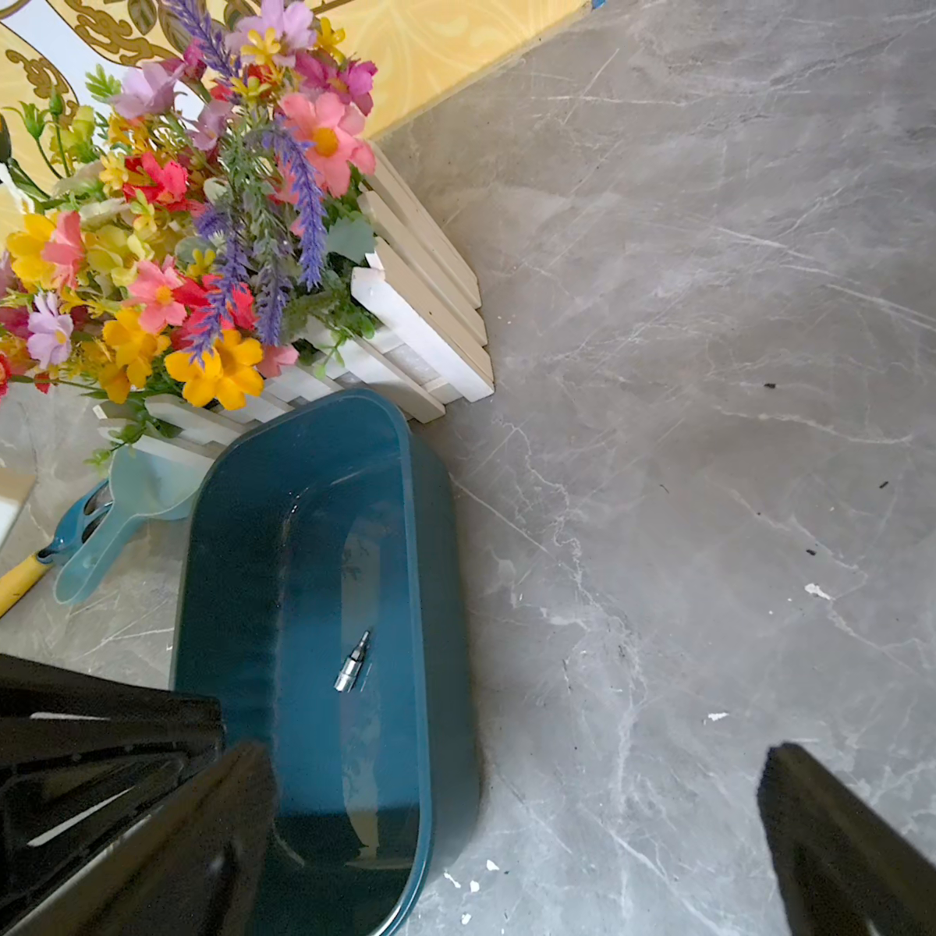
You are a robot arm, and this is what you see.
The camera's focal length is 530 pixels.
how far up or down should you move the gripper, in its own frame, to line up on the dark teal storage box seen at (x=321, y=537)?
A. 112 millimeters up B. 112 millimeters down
B. 112 millimeters down
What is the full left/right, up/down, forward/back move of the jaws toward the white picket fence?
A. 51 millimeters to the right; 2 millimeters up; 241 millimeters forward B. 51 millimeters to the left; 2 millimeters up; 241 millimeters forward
B. 51 millimeters to the left; 2 millimeters up; 241 millimeters forward
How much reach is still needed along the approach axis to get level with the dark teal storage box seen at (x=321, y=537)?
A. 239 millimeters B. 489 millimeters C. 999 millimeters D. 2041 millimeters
A. 239 millimeters
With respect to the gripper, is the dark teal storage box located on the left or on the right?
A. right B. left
B. left
